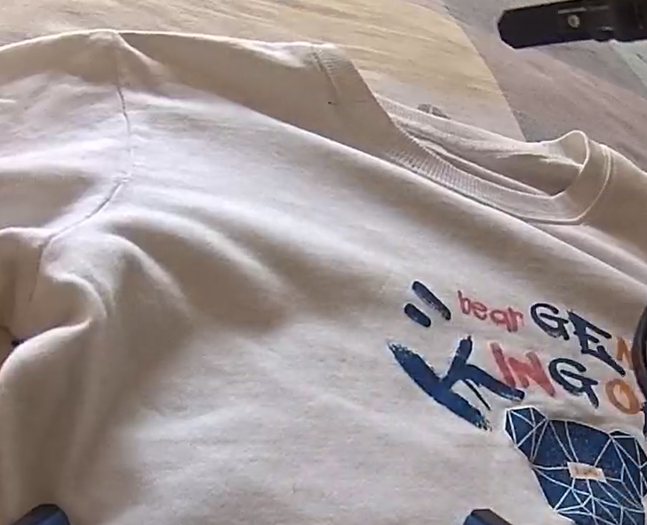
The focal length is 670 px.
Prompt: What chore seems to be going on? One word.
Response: Folding

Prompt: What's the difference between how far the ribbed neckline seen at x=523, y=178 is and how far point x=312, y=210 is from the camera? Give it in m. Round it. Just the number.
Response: 0.09

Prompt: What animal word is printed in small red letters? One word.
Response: Bear

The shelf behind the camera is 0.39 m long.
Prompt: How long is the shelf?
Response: 0.39 m

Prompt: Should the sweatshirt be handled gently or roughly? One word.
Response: Gently

